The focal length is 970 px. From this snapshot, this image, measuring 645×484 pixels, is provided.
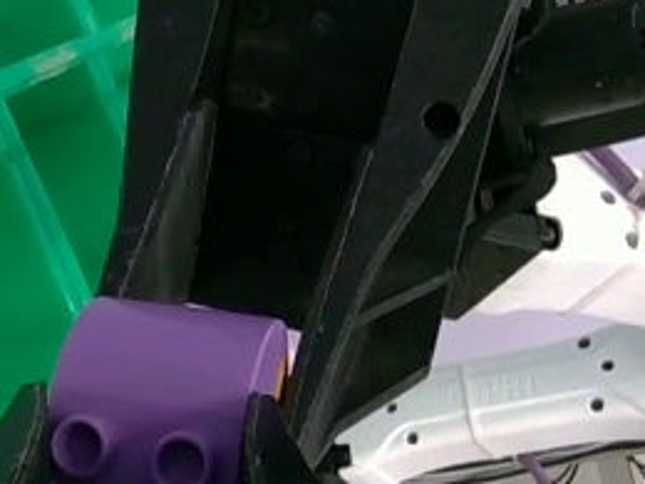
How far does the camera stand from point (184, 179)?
199 mm

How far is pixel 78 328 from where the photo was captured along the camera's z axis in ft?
0.472

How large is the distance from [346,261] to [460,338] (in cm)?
72.0

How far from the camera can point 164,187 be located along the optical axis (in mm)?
188

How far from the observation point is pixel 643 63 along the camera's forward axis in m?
0.292

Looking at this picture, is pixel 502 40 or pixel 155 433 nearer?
pixel 155 433

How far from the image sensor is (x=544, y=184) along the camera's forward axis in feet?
1.199

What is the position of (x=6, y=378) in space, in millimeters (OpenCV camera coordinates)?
(-164, 71, 487)

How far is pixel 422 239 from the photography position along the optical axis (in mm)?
208

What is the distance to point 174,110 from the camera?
193 mm

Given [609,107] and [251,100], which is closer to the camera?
[251,100]

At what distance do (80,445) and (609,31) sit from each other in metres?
0.208

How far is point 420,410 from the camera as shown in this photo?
550mm

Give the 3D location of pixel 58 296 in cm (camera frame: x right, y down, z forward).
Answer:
(-13.0, 2.7, 46.6)

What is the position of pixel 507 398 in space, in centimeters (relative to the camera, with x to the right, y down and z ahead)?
(9.8, 8.4, 53.4)

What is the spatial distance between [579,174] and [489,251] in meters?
0.055

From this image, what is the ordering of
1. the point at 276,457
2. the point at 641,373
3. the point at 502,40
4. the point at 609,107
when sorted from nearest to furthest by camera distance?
the point at 276,457
the point at 502,40
the point at 609,107
the point at 641,373

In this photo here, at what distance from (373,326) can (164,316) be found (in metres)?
0.074

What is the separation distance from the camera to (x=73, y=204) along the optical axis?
57.8 cm

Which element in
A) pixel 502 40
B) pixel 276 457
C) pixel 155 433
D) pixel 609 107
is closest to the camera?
pixel 276 457

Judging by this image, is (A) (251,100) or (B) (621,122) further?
(B) (621,122)

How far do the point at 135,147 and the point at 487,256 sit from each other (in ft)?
0.651

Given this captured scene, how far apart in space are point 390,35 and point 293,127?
0.091 ft
